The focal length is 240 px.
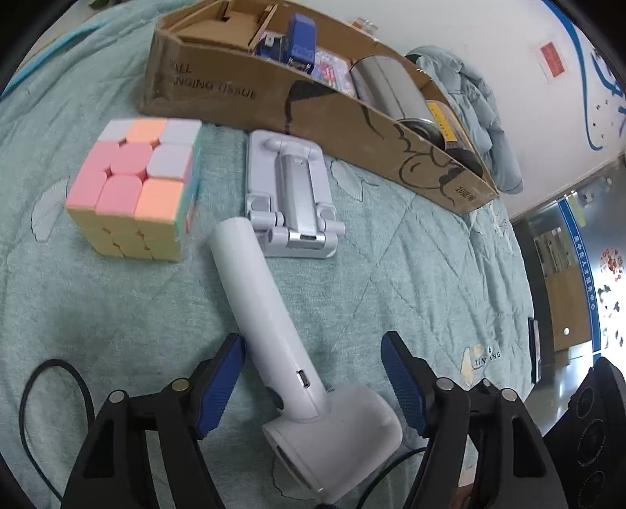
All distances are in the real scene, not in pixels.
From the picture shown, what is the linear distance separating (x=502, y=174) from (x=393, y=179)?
1.639ft

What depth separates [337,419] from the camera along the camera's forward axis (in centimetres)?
9.2

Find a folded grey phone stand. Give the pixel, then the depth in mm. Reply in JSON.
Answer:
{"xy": [294, 196], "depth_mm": 148}

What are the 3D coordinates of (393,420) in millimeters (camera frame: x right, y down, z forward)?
(37, 69, 91)

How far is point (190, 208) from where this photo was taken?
0.375 feet

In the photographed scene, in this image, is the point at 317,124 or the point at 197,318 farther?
the point at 317,124

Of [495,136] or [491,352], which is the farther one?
[495,136]

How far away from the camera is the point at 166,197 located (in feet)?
0.256

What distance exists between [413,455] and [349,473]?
4.96 inches

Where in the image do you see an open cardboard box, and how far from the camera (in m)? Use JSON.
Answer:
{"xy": [333, 118], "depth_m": 0.163}

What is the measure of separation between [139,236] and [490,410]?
15.9 centimetres

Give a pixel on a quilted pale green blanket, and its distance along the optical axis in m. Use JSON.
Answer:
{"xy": [411, 274], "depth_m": 0.209}

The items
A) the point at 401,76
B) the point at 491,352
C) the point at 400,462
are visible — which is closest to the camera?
the point at 400,462

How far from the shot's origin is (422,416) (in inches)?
2.56

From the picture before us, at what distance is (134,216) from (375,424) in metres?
0.133

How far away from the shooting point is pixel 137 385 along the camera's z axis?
0.293ft

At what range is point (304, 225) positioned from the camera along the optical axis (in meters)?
0.143

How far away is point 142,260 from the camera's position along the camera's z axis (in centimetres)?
11.0

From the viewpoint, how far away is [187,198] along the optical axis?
99mm

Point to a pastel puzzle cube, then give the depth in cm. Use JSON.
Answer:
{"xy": [133, 188], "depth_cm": 7.1}

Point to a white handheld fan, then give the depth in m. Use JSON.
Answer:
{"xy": [282, 345], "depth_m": 0.102}

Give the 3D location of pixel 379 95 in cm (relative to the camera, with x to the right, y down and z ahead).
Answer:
(6.6, -17.6, 18.7)
